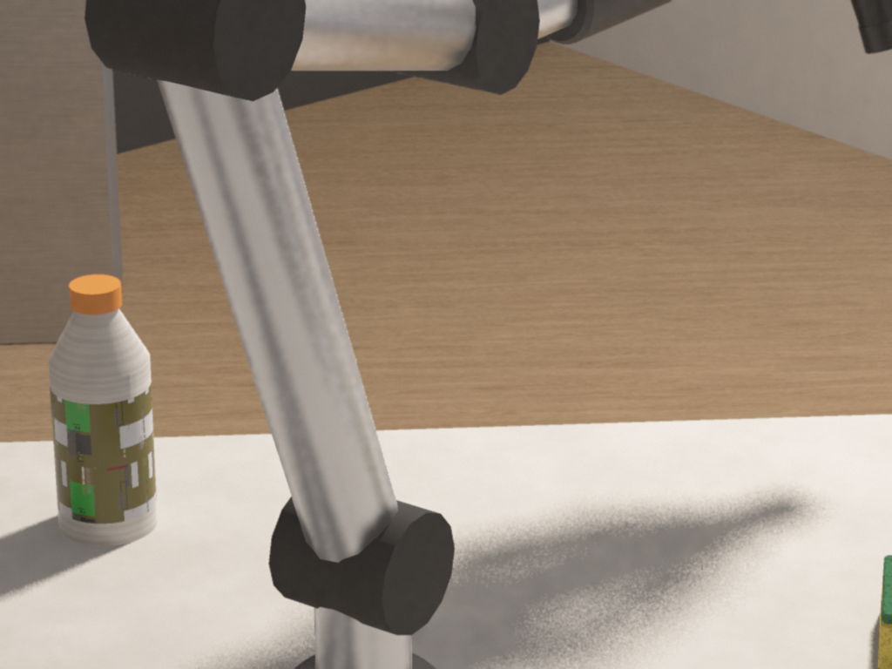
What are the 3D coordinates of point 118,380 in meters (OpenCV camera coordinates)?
(-0.191, 0.027, 1.621)

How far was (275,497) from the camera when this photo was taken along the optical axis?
171.9 cm

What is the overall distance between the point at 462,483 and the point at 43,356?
223.2 centimetres

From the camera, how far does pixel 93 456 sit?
1637mm

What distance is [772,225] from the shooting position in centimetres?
435.5

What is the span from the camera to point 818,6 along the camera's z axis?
4.671 m

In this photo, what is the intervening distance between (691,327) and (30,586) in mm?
2449

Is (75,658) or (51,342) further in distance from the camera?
(51,342)

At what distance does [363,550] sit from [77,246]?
2548 mm

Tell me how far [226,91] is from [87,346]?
0.468 metres

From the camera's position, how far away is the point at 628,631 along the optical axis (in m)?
1.566

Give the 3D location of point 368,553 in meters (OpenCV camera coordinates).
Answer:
(-0.039, 0.109, 1.380)

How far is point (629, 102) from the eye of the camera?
4905mm

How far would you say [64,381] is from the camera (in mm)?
1624

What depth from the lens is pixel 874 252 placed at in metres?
4.250

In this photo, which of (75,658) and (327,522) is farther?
(75,658)

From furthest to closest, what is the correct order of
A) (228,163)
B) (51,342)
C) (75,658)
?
1. (51,342)
2. (75,658)
3. (228,163)

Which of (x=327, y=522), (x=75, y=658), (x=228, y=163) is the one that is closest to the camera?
(x=228, y=163)

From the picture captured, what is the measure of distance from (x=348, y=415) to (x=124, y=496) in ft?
1.161

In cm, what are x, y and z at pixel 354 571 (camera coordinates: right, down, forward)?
(-4.5, 11.8, 138.2)

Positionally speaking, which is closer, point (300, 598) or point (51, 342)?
point (300, 598)

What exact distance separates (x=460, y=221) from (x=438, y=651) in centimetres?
284.7

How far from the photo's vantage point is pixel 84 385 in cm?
161.9
